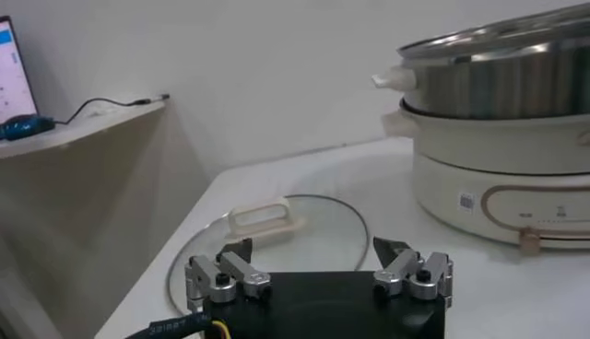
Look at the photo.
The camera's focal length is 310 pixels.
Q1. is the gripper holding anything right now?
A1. No, there's nothing between its fingers.

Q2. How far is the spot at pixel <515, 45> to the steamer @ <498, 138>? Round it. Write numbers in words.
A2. eight centimetres

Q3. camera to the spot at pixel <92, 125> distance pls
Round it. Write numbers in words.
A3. fifty-five centimetres

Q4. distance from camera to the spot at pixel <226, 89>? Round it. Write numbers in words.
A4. seventy-five centimetres

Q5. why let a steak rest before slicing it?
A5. Resting helps the meat keep more of its juices when it's cut.

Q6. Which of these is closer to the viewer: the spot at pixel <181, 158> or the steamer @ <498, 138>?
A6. the steamer @ <498, 138>

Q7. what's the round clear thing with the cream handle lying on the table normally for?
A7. It's a lid, used to cover a pot or pan while cooking.

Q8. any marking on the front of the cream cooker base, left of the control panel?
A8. Yes, there's a small greyish square label or printed mark on it.

